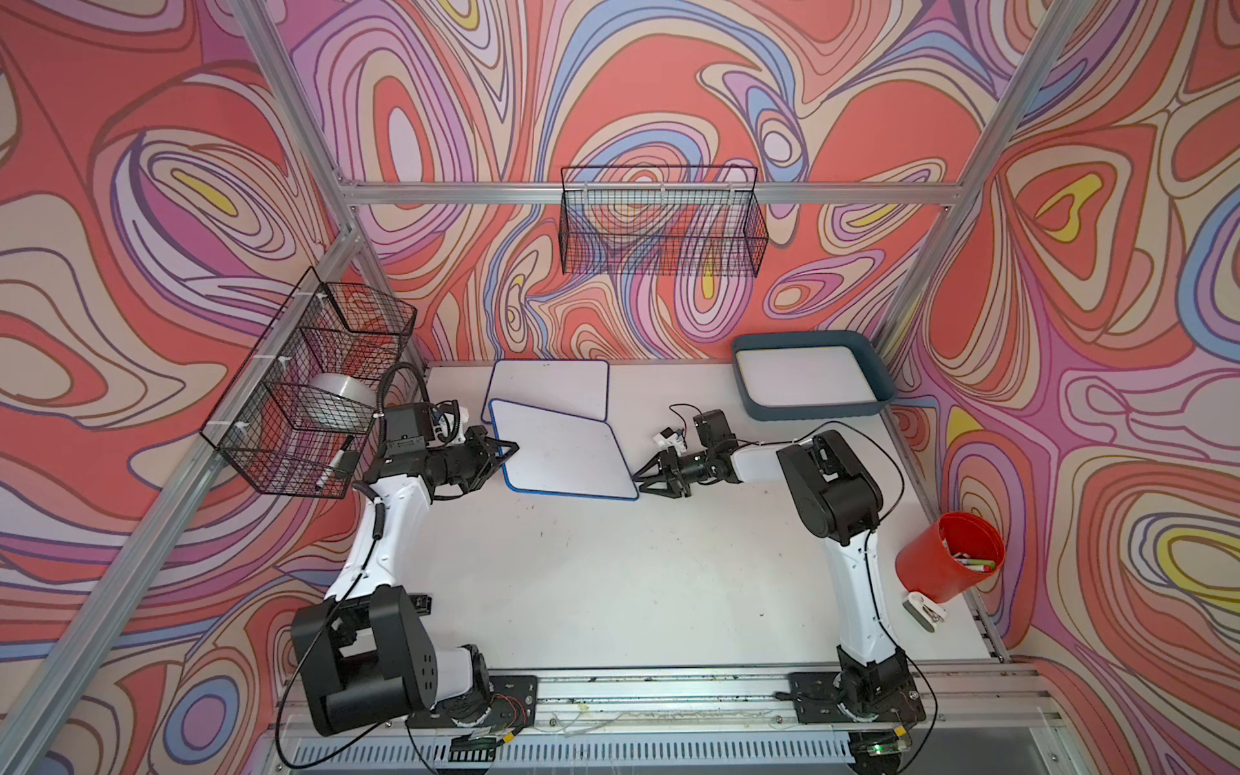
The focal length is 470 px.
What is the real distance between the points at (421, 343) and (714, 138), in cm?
83.5
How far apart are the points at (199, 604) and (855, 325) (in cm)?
136.3
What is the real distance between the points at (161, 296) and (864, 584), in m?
0.951
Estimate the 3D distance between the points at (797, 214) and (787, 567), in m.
0.709
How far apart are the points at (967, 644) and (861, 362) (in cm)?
64.4
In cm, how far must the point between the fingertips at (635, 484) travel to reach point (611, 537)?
11.8
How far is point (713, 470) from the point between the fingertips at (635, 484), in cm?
17.9
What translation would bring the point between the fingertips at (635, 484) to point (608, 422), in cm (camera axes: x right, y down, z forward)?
-6.0, -12.3, 12.1
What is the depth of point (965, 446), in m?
0.937
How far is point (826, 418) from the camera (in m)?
1.103
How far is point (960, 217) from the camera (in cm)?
93.6
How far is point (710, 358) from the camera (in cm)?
125.9
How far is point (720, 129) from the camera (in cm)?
85.4
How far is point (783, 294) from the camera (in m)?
1.125
